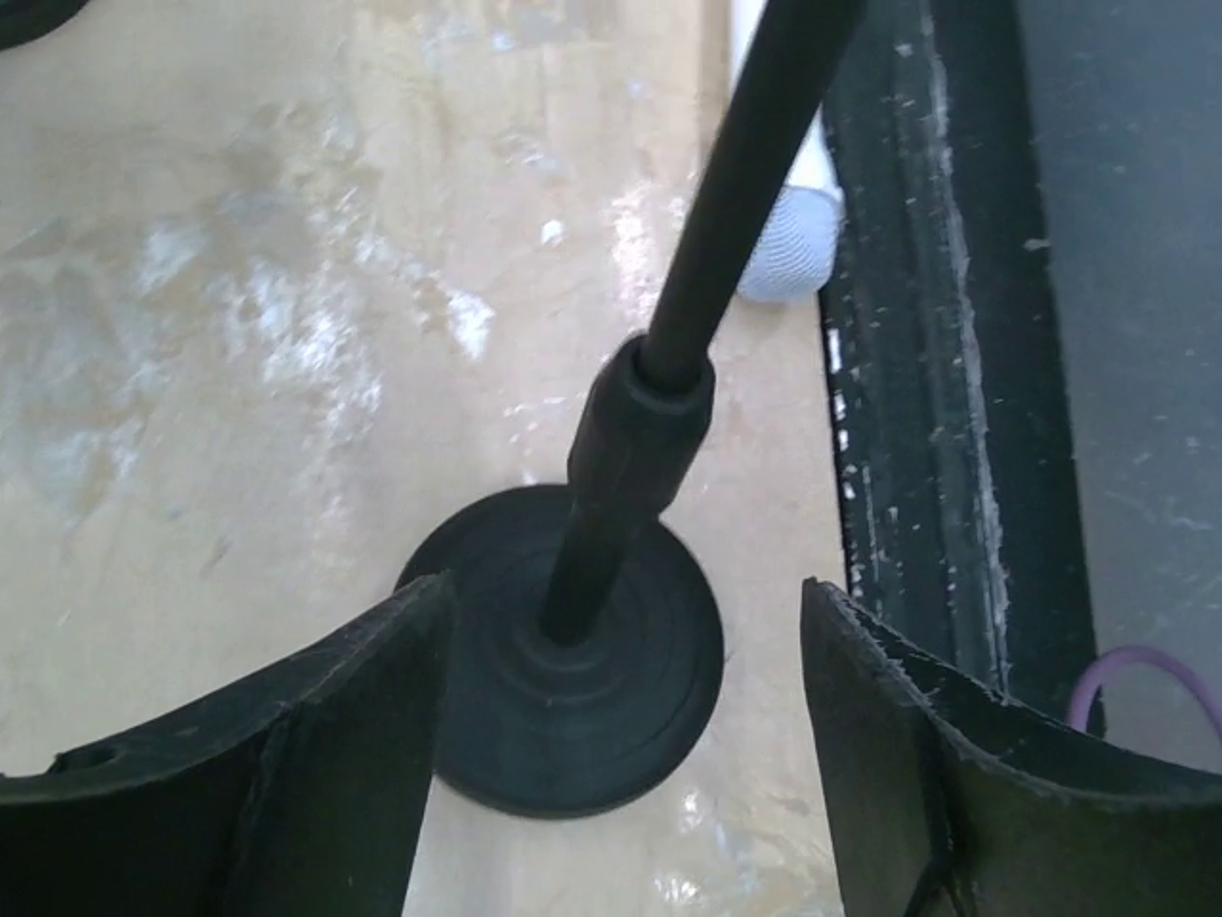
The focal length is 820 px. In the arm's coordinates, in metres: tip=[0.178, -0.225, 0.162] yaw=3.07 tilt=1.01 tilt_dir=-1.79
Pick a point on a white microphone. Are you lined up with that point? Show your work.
White microphone: at (791, 266)
Going straight down, the gripper lands at: (550, 595)
Error right in the image: about 0.081 m
Error up in the image: about 0.117 m
Image right, in the arm's axes = (cos(yaw), sin(yaw)) = (cos(3.07), sin(3.07)) = (-0.997, 0.072)
Image up, in the arm's axes = (-sin(yaw), cos(yaw)) = (-0.072, -0.997)
Move = error right * image right + error up * image up = 0.081 * (-0.997, 0.072) + 0.117 * (-0.072, -0.997) = (-0.089, -0.111) m
New position = tip + move = (0.178, -0.225) + (-0.089, -0.111) = (0.089, -0.336) m
Length of the move = sqrt((-0.089)^2 + (-0.111)^2) = 0.142 m
Lined up (within 0.02 m)? 0.142 >= 0.02, so no
